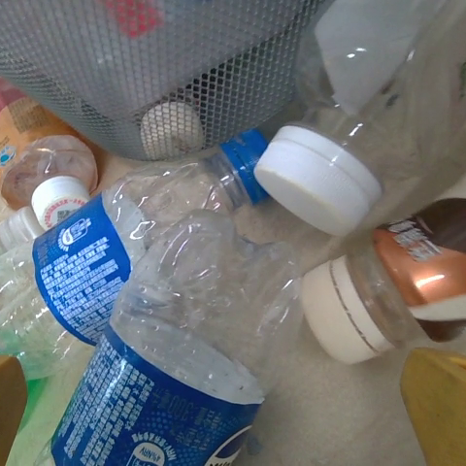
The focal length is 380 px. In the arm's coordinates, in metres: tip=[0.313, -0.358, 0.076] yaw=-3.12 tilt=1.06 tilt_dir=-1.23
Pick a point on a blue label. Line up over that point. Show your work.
Blue label: at (160, 396)
Going straight down, the gripper lands at: (225, 373)
Gap right in the picture ~ -0.014 m
Gap up in the picture ~ -0.006 m
Picture right, in the arm's axes = (cos(yaw), sin(yaw)) = (cos(-3.12), sin(-3.12)) = (-1.000, -0.022)
Picture up, in the arm's axes = (-sin(yaw), cos(yaw)) = (0.022, -1.000)
Move = gap right * picture right + gap up * picture up = -0.014 * (-1.000, -0.022) + (-0.006) * (0.022, -1.000) = (0.014, 0.006) m
New position = tip + move = (0.313, -0.358) + (0.014, 0.006) = (0.327, -0.352) m
Distance to move = sqrt(0.014**2 + 0.006**2) = 0.015 m
Already lined up (within 0.02 m)? 0.015 < 0.02, so yes
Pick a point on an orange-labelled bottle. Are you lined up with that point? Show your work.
Orange-labelled bottle: at (16, 137)
Going straight down, the gripper lands at: (225, 373)
Gap right in the picture ~ -0.124 m
Gap up in the picture ~ 0.134 m
Picture right, in the arm's axes = (cos(yaw), sin(yaw)) = (cos(-3.12), sin(-3.12)) = (-1.000, -0.022)
Picture up, in the arm's axes = (-sin(yaw), cos(yaw)) = (0.022, -1.000)
Move = gap right * picture right + gap up * picture up = -0.124 * (-1.000, -0.022) + 0.134 * (0.022, -1.000) = (0.127, -0.131) m
New position = tip + move = (0.313, -0.358) + (0.127, -0.131) = (0.440, -0.489) m
Distance to move = sqrt(0.127**2 + (-0.131)**2) = 0.182 m
Lined up (within 0.02 m)? 0.182 >= 0.02, so no
